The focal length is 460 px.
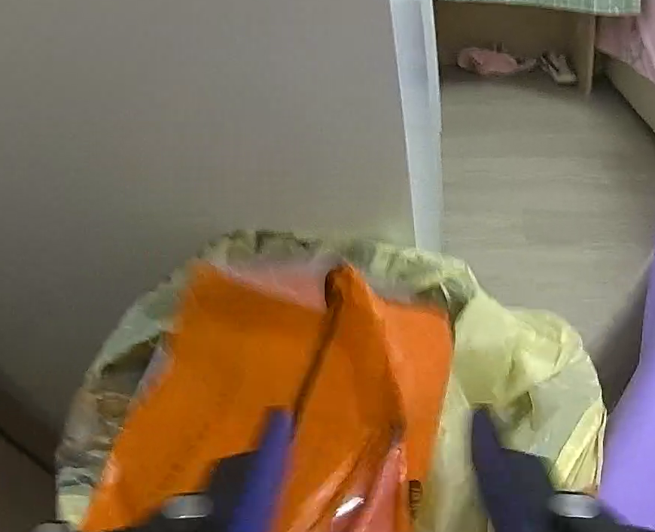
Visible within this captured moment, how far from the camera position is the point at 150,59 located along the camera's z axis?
190 millimetres

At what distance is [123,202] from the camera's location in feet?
0.823

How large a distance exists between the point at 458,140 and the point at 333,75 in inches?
49.19

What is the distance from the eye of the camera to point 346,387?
143 millimetres

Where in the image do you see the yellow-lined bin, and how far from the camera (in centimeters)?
(522, 367), 16.8 centimeters

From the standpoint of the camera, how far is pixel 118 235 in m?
0.269

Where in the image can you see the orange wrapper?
(286, 367)

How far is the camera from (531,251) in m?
0.918

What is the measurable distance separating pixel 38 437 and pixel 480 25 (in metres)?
1.918

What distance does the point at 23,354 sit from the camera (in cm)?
41.0

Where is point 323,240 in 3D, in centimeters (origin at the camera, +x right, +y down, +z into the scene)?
(-0.2, -1.4, 25.1)

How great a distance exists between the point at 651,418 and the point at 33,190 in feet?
1.144

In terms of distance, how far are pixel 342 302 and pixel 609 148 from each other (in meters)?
1.341

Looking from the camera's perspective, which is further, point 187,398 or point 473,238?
point 473,238

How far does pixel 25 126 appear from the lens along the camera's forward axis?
8.65 inches

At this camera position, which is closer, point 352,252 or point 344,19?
point 344,19

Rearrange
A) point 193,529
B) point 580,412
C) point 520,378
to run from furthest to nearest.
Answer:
point 520,378 > point 580,412 > point 193,529

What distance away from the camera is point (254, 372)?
0.544 ft

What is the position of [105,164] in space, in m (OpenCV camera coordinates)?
(-0.123, -0.057, 0.233)
